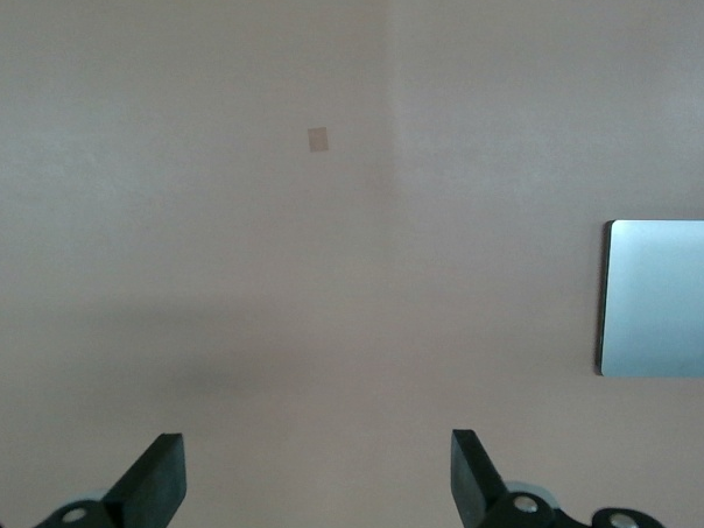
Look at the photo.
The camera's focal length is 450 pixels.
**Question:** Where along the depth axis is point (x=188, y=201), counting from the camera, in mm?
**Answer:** 587 millimetres

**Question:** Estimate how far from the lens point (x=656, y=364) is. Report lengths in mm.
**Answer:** 605 millimetres

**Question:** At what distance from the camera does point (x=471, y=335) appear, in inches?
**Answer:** 23.8 inches

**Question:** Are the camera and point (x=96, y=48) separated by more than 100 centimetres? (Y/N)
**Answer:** N

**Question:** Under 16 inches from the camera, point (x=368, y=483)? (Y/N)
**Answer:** N

